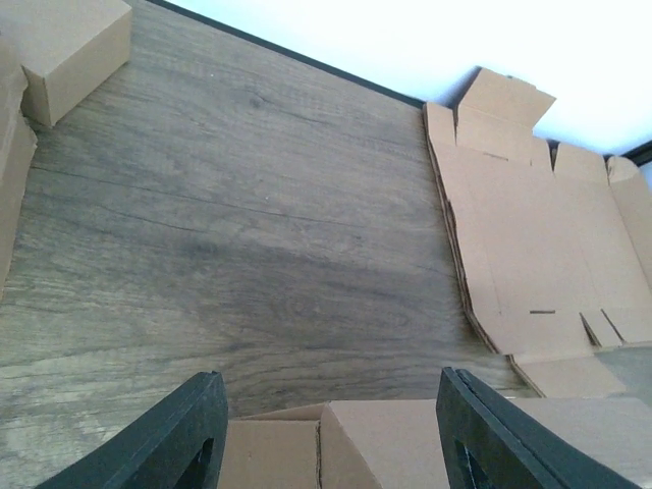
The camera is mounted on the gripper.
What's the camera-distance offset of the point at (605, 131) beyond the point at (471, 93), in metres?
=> roughly 0.147 m
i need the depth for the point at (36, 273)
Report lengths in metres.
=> roughly 0.294 m
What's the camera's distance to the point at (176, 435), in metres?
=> roughly 0.067 m
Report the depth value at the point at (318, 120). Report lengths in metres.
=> roughly 0.492 m
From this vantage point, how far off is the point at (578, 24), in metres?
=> roughly 0.522 m
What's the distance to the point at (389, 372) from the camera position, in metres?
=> roughly 0.411 m
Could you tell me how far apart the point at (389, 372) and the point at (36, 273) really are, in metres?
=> roughly 0.323 m
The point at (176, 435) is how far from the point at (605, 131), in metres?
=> roughly 0.904 m
